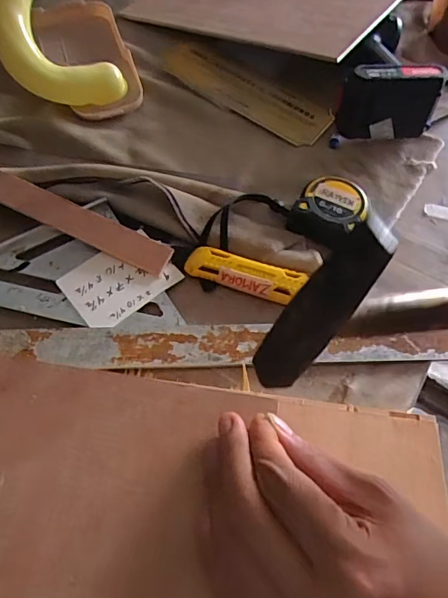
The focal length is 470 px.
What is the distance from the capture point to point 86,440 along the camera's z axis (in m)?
0.239

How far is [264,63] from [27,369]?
1.588ft

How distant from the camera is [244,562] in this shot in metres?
0.196

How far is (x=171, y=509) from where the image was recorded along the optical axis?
224 millimetres

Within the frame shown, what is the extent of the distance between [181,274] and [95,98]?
0.840ft

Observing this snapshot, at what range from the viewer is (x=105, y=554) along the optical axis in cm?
21.2

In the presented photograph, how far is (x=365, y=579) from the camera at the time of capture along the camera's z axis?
0.562 feet

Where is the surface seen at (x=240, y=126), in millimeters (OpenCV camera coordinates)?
(20, -206, 556)

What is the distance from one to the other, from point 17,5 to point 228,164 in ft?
0.895

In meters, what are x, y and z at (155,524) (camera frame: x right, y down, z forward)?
(-0.032, 0.105, 0.221)

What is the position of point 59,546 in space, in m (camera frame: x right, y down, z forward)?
(-0.074, 0.112, 0.213)

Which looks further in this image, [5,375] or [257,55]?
[257,55]

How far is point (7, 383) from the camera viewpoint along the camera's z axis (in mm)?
252

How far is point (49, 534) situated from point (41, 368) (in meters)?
0.084

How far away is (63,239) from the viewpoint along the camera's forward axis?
0.440 metres

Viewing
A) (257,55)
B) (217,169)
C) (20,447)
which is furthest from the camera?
(257,55)

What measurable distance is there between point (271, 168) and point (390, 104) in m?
0.145

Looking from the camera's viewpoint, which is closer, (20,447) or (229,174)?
(20,447)

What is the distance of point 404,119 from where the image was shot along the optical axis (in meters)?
0.531

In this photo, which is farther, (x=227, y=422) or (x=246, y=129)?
(x=246, y=129)

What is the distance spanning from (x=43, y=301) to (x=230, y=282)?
169mm

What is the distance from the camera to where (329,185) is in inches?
18.34

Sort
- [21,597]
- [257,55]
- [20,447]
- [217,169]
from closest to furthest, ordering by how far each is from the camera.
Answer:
[21,597], [20,447], [217,169], [257,55]
